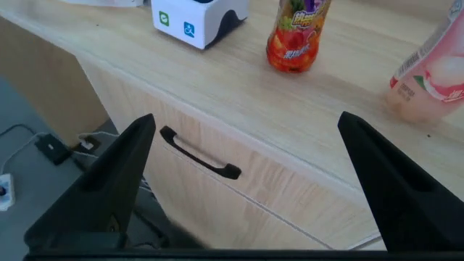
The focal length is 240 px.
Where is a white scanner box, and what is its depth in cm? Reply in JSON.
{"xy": [196, 17], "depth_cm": 29.8}
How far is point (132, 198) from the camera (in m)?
0.094
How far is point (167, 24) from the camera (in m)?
0.332
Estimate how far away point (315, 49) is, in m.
0.280
